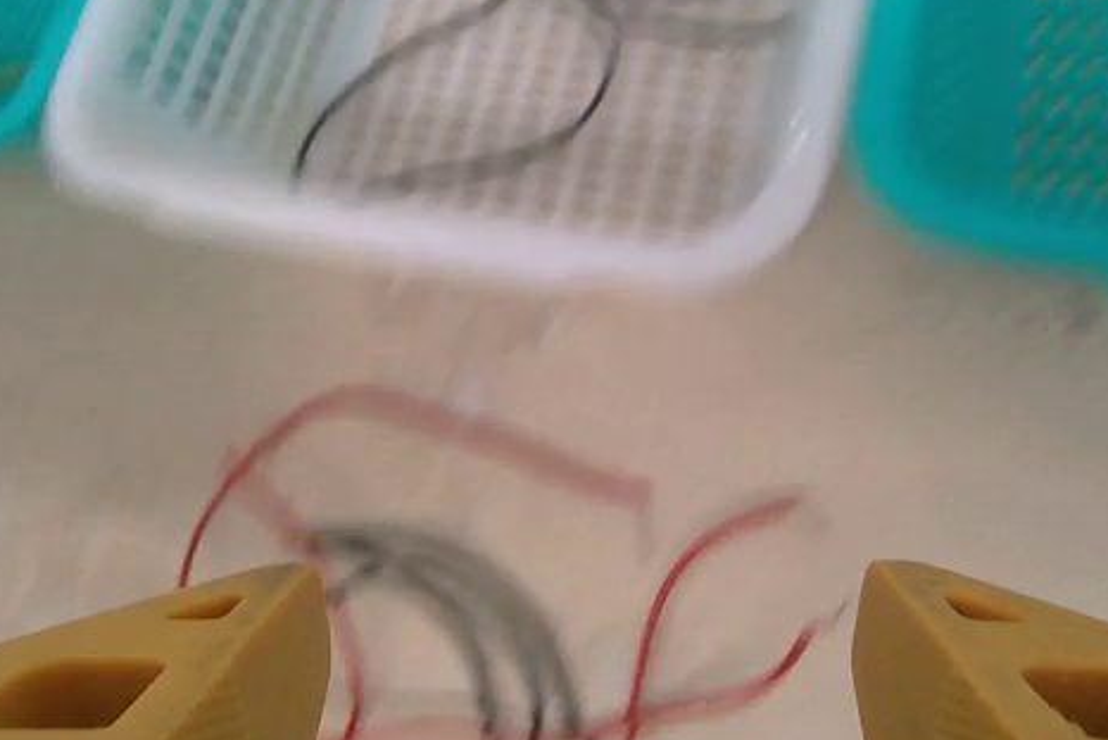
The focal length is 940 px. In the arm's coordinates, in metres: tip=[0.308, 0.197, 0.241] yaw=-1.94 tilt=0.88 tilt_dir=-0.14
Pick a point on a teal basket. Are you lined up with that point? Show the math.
Teal basket: pixel (1106, 93)
Where the gripper would land if lowered straight down: (786, 630)
Gap right in the image: about 0.124 m
Gap up in the image: about 0.173 m
Image right, in the arm's axes = (cos(yaw), sin(yaw)) = (cos(-1.94), sin(-1.94)) = (-0.361, -0.933)
Image up, in the arm's axes = (-sin(yaw), cos(yaw)) = (0.933, -0.361)
Move = gap right * image right + gap up * image up = 0.124 * (-0.361, -0.933) + 0.173 * (0.933, -0.361) = (0.117, -0.178) m
New position = tip + move = (0.308, 0.197) + (0.117, -0.178) = (0.425, 0.019) m
Length of the move = sqrt(0.117^2 + (-0.178)^2) = 0.213 m
Lined up (within 0.02 m)? 0.213 >= 0.02, so no
